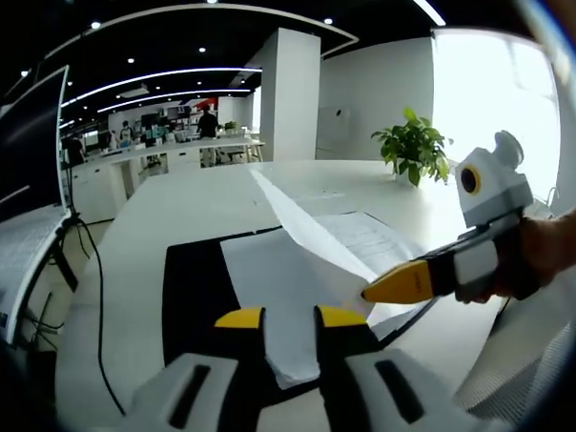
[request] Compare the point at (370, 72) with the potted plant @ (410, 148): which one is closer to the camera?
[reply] The potted plant @ (410, 148).
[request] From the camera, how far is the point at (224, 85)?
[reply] Approximately 5.50m.
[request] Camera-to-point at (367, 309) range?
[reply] Approximately 0.13m.
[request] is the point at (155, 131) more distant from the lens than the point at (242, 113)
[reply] Nope.
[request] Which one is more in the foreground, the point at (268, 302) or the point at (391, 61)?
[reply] The point at (268, 302).
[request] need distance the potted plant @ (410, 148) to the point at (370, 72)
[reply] Approximately 2.77m.
